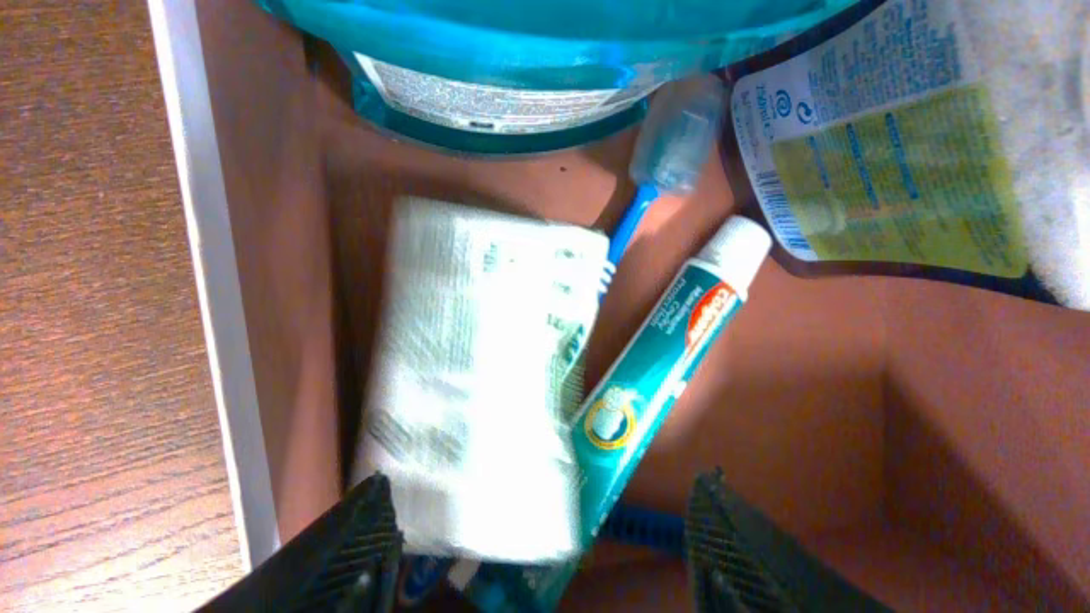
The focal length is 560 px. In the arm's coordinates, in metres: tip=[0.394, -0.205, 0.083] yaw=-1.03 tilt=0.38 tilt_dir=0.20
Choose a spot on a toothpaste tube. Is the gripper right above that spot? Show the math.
Toothpaste tube: at (622, 414)
Going straight down, the gripper lands at: (517, 421)
Gap right in the image ≈ 0.032 m
Gap up in the image ≈ -0.004 m
Image right, in the arm's axes = (cos(yaw), sin(yaw)) = (cos(-1.03), sin(-1.03)) = (0.515, -0.857)
Image up, in the arm's axes = (-sin(yaw), cos(yaw)) = (0.857, 0.515)
Move = gap right × image right + gap up × image up = 0.032 × (0.515, -0.857) + (-0.004) × (0.857, 0.515) = (0.013, -0.029) m
Goal = tip + move = (0.394, -0.205) + (0.013, -0.029) = (0.407, -0.234) m
Distance to move = √(0.013² + (-0.029)²) = 0.032 m
Lined up (within 0.02 m)? 0.032 ≥ 0.02, so no
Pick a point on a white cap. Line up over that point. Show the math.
White cap: at (736, 249)
Going straight down, the gripper lands at: (517, 421)
Gap right in the image ≈ 0.069 m
Gap up in the image ≈ 0.045 m
Image right, in the arm's axes = (cos(yaw), sin(yaw)) = (cos(-1.03), sin(-1.03)) = (0.515, -0.857)
Image up, in the arm's axes = (-sin(yaw), cos(yaw)) = (0.857, 0.515)
Move = gap right × image right + gap up × image up = 0.069 × (0.515, -0.857) + 0.045 × (0.857, 0.515) = (0.074, -0.036) m
Goal = tip + move = (0.394, -0.205) + (0.074, -0.036) = (0.468, -0.241) m
Distance to move = √(0.074² + (-0.036)²) = 0.082 m
Lined up already (within 0.02 m)? 0.082 ≥ 0.02, so no
